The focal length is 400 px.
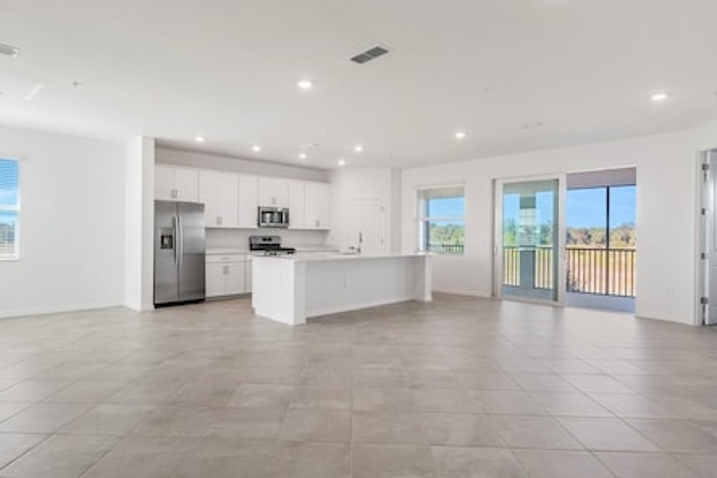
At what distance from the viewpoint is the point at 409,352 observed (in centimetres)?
410

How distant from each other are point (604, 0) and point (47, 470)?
160 inches

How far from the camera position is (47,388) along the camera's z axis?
9.83 feet

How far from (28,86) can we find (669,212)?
26.7 feet

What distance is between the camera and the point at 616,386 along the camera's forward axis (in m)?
3.31

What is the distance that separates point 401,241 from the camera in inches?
360

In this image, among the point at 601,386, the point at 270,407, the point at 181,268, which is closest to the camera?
the point at 270,407

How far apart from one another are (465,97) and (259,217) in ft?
16.5

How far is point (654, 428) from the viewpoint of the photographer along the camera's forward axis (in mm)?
2606

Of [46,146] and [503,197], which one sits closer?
[46,146]

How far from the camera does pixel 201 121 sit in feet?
17.2

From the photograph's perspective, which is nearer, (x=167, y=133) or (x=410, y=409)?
(x=410, y=409)

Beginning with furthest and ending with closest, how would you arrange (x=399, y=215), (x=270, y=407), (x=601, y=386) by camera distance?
(x=399, y=215) → (x=601, y=386) → (x=270, y=407)

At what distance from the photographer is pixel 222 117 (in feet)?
16.4

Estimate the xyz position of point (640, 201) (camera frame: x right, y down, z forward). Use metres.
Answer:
(4.21, -0.59, 6.25)

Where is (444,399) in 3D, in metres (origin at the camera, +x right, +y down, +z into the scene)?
(0.61, 1.16, 2.96)

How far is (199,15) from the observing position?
2.57 m

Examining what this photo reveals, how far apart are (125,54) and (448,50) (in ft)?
8.54

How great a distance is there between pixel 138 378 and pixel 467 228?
6.55 metres

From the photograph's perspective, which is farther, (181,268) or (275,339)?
(181,268)

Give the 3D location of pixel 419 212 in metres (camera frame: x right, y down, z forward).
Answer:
(1.31, -0.61, 8.99)

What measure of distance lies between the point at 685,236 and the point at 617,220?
2.77m

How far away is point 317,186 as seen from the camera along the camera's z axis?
9.08 metres
